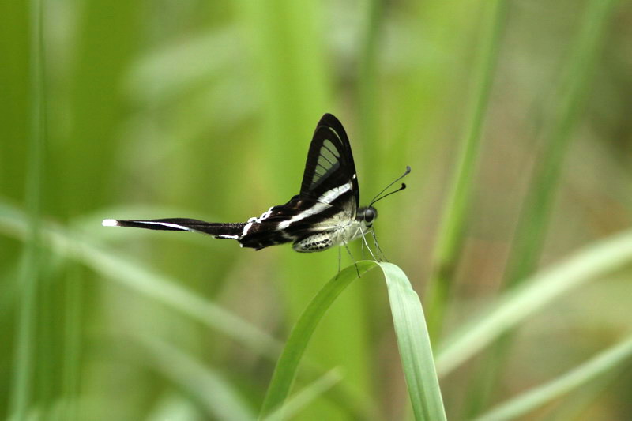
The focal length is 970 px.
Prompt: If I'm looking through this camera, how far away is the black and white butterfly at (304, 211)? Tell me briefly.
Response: 16.2 cm, roughly.

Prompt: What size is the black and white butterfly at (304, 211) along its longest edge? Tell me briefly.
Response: Estimated 5.1 cm.

